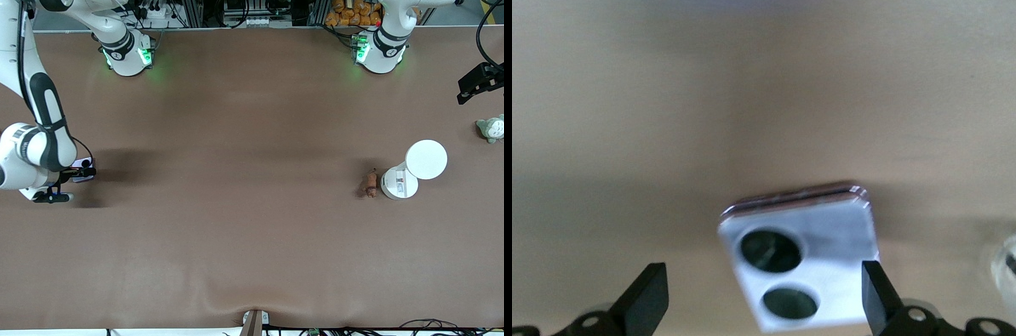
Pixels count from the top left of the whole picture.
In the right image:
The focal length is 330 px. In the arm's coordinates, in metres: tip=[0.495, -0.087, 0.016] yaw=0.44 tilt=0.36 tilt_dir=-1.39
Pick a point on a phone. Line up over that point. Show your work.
Phone: pixel (801, 254)
Where the gripper would land: (768, 245)
Error right in the picture ≈ 0.017 m
Error up in the picture ≈ -0.006 m
Picture right, in the arm's axes = (cos(yaw), sin(yaw)) = (cos(0.44), sin(0.44)) = (0.905, 0.426)
Picture up, in the arm's axes = (-sin(yaw), cos(yaw)) = (-0.426, 0.905)
Move = error right * picture right + error up * picture up = 0.017 * (0.905, 0.426) + (-0.006) * (-0.426, 0.905) = (0.018, 0.002) m
Goal = tip + move = (0.495, -0.087) + (0.018, 0.002) = (0.513, -0.085) m
Distance to move = sqrt(0.018^2 + 0.002^2) = 0.018 m
Lined up before moving (within 0.02 m)? 0.018 < 0.02, so yes
